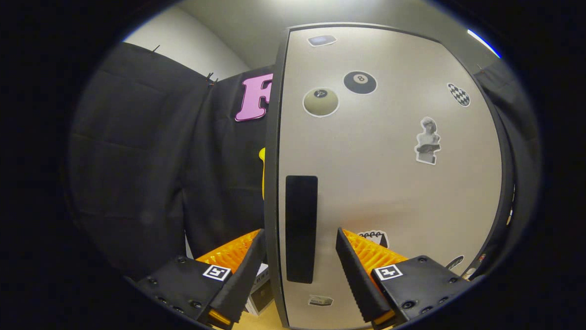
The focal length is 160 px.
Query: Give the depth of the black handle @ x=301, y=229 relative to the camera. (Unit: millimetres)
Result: Approximately 162 millimetres
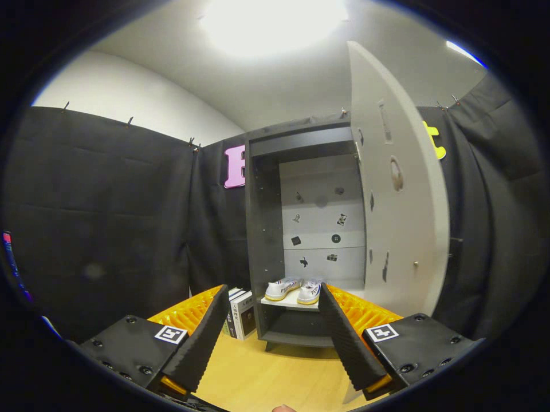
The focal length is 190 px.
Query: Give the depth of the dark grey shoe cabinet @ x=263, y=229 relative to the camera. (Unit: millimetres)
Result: Approximately 648 millimetres
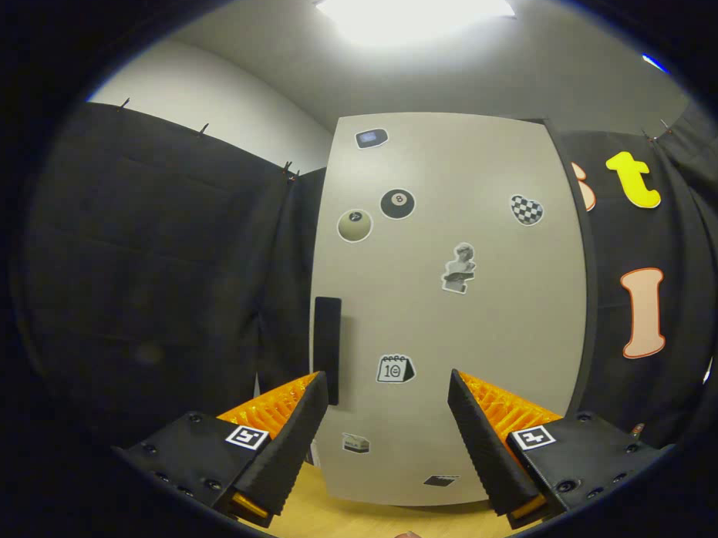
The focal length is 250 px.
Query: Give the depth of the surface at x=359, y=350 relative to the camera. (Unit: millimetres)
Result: Approximately 354 millimetres
